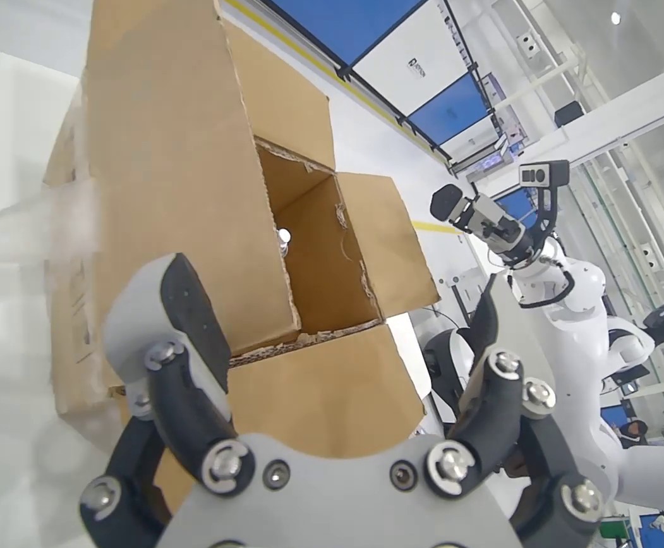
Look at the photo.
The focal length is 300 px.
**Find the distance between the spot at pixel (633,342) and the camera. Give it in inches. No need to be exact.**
about 53 inches

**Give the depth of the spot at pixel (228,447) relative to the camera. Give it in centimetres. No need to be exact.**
about 6 centimetres

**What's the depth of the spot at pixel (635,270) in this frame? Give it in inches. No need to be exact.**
about 197 inches

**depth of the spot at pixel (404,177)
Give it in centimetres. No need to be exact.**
about 320 centimetres

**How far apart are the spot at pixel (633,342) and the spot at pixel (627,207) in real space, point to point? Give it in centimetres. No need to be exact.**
about 549 centimetres

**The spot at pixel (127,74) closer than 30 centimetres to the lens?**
yes

